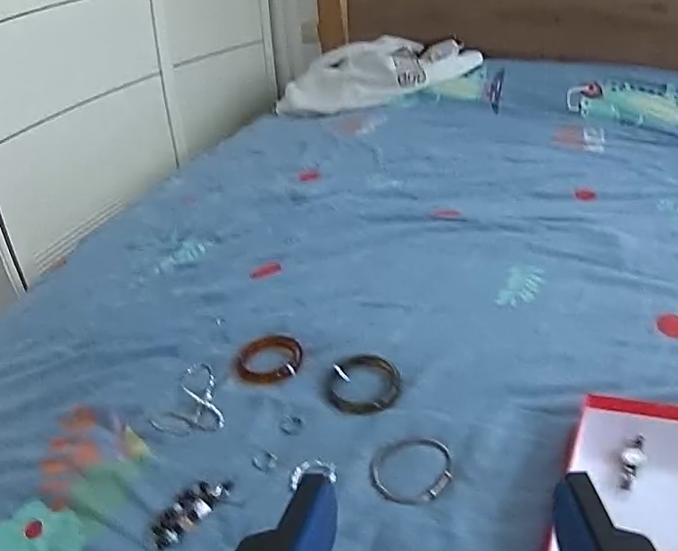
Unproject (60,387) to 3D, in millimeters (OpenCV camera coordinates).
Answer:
(-367, 130, 637)

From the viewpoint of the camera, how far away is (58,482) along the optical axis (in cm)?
50.4

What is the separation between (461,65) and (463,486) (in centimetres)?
137.4

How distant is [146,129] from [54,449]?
50.33 inches

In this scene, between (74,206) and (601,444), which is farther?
(74,206)

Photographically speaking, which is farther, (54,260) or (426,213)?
(54,260)

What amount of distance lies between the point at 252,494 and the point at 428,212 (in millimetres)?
566

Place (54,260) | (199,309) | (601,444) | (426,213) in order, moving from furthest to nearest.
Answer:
(54,260), (426,213), (199,309), (601,444)

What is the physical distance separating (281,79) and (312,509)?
2.332 m

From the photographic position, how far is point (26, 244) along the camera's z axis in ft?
4.170

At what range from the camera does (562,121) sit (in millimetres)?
1264

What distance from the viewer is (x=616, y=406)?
44.1 centimetres

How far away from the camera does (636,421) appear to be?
1.446 ft

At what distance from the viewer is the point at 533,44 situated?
1.659m

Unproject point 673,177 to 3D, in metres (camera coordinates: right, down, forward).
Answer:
(0.656, -0.217, 0.942)

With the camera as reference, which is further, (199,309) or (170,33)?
(170,33)

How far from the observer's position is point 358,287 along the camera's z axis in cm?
71.4

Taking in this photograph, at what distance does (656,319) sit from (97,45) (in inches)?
59.96

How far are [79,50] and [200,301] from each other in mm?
1036

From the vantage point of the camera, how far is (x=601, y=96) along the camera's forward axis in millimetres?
1294

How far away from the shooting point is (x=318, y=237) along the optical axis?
0.861m

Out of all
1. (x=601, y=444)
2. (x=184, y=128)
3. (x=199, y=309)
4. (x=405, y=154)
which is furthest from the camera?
(x=184, y=128)

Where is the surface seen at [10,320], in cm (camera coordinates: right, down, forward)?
(-58.3, 5.7, 83.8)
